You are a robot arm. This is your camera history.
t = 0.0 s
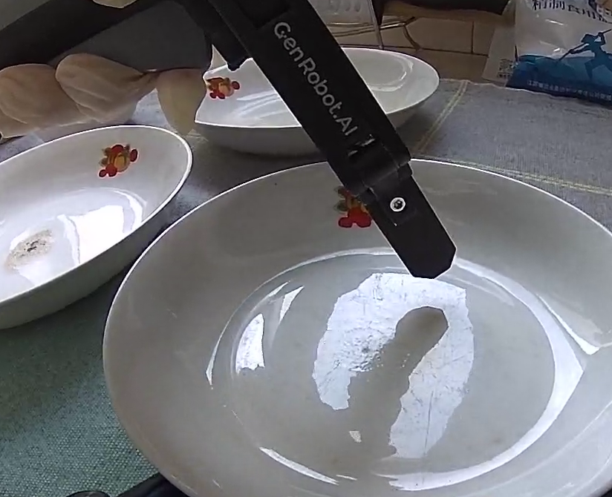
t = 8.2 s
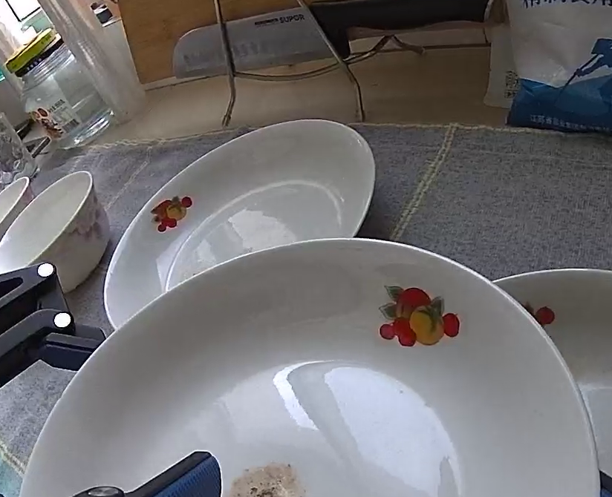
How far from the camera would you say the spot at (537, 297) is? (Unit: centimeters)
20.1
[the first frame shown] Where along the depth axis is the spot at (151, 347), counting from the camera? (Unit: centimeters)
15.8
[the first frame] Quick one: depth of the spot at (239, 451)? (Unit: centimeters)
14.2
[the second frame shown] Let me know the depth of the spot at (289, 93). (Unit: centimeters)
48.4
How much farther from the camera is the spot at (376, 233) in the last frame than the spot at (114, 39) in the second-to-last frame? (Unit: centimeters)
13.7
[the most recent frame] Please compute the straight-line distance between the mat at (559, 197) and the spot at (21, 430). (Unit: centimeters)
36.3
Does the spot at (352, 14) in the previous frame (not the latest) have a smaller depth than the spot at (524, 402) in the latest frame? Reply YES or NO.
NO.
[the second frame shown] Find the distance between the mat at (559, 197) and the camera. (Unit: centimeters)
26.8
